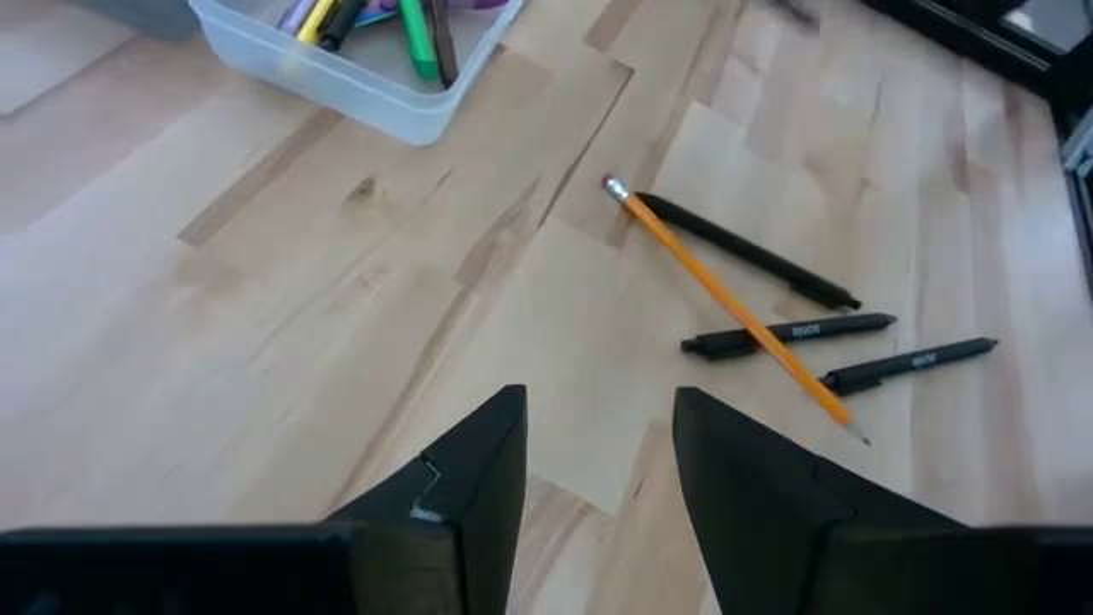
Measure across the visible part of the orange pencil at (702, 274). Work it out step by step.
Real span ≈ 19.8 cm
Opposite edges: (605, 176), (870, 443)
Apparent span = √((870 - 605)² + (443 - 176)²) = 376 px
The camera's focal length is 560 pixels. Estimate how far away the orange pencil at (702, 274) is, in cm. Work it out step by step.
Depth = focal length · real span / apparent span = 560 · 19.8 / 376 = 29.5 cm
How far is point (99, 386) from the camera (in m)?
0.20
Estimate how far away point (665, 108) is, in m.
0.37
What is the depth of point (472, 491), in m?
0.07
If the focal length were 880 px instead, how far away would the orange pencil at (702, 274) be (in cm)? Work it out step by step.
Depth = focal length · real span / apparent span = 880 · 19.8 / 376 = 46.3 cm
